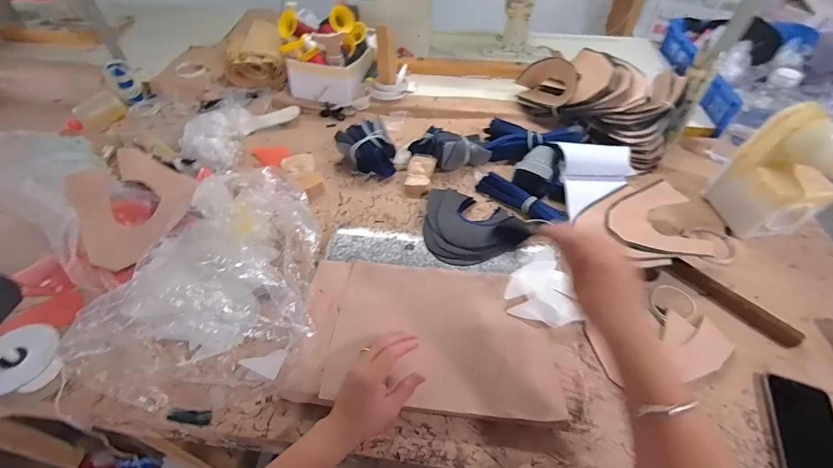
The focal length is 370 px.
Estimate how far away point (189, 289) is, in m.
0.480
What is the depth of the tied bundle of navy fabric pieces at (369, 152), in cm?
79.3
